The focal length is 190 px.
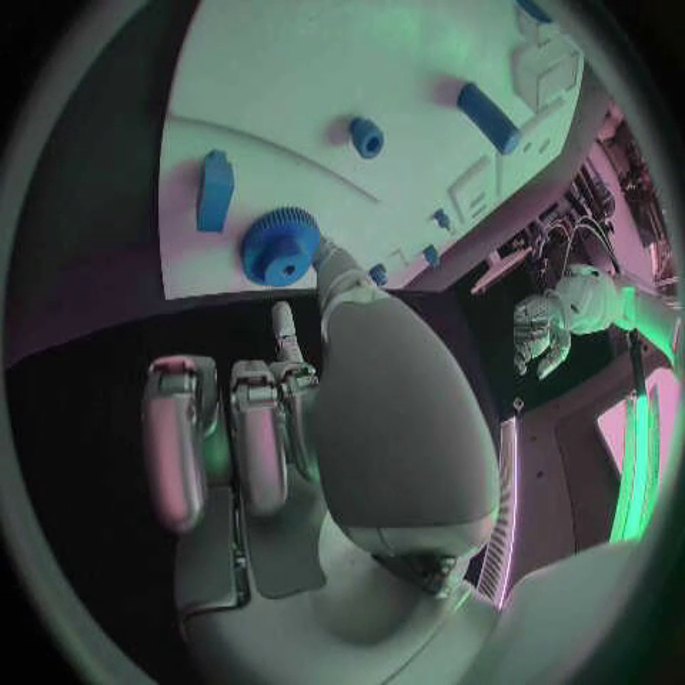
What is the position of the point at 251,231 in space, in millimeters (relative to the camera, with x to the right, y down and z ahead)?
(-54, -55, 107)

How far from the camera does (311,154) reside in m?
0.076

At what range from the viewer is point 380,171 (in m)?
0.104

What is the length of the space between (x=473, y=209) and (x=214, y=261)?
0.289 metres

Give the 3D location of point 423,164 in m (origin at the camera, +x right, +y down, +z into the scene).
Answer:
(0.065, -0.106, 0.113)

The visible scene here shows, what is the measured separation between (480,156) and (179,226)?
0.244 metres

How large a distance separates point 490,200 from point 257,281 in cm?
30.2

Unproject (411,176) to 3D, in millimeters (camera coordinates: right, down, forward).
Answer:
(57, -101, 121)

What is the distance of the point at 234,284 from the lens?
0.145m

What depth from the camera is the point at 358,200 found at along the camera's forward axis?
129 mm

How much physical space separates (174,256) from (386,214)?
0.550 ft

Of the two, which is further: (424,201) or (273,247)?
(424,201)

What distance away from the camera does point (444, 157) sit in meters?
0.112

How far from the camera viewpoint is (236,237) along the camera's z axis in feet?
0.355

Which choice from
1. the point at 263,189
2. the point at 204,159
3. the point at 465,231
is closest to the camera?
the point at 204,159

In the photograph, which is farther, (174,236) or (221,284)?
(221,284)

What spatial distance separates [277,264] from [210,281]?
0.059 metres

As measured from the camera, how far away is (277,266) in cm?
12.0

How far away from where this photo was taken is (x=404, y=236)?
20.5 cm

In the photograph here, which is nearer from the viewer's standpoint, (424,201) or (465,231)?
(424,201)

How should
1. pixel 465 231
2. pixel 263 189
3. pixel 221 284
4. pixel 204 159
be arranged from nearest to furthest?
1. pixel 204 159
2. pixel 263 189
3. pixel 221 284
4. pixel 465 231

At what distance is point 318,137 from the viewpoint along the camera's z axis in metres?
0.069
